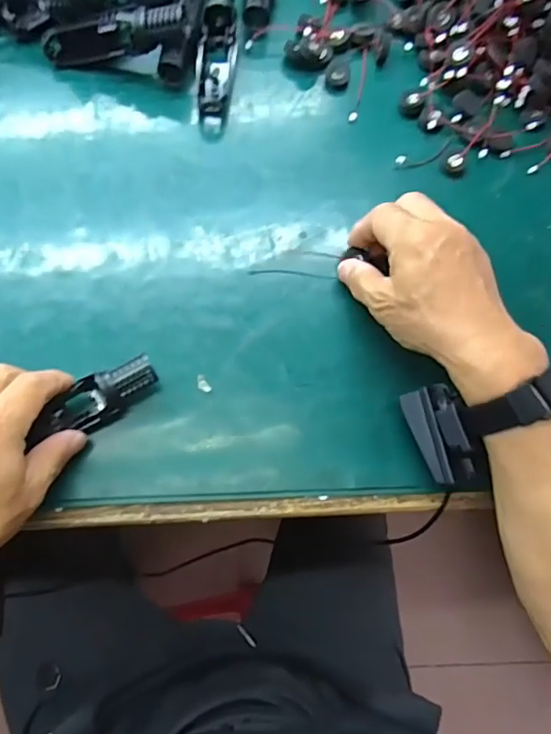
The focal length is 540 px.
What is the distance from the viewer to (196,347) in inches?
16.24

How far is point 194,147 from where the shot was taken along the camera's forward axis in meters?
0.47

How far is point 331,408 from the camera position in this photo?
15.95 inches

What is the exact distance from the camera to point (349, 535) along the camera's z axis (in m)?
0.65

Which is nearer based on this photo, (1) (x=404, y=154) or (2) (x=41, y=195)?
(2) (x=41, y=195)

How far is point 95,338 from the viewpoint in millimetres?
406

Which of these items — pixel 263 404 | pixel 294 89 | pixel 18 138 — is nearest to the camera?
pixel 263 404

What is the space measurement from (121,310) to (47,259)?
7.3 cm

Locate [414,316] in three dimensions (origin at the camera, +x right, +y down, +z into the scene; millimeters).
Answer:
(89, -31, 363)

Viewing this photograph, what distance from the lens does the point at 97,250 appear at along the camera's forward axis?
0.43 meters

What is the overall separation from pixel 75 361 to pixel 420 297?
0.25 m

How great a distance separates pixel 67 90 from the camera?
495 millimetres

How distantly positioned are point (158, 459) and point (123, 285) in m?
0.14

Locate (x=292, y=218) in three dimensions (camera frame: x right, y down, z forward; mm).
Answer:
(12, -118, 452)

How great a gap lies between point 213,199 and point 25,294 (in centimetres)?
16.7

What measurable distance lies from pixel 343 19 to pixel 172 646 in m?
0.61

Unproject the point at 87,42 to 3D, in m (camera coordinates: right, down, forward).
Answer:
(-0.155, -0.262, 0.459)

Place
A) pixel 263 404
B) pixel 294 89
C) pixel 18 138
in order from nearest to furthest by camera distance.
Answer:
pixel 263 404 < pixel 18 138 < pixel 294 89

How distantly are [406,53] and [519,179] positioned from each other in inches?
5.76

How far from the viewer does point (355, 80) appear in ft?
1.63

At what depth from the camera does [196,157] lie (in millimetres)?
462

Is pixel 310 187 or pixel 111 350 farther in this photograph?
pixel 310 187
